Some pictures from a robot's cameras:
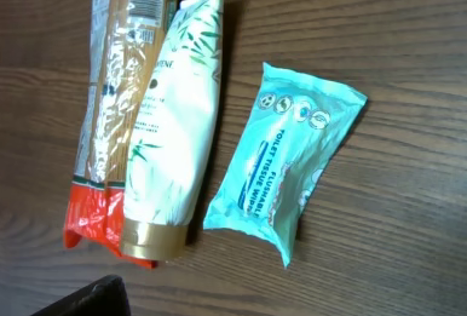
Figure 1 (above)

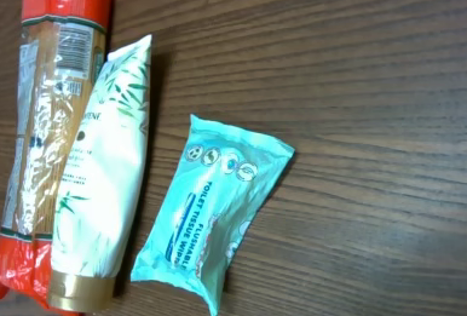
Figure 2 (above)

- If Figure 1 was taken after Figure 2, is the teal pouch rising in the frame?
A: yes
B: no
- A
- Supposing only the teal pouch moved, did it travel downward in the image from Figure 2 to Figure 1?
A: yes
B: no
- B
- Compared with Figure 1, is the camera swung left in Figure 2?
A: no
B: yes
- A
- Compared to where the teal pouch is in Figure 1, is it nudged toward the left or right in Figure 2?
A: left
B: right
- A
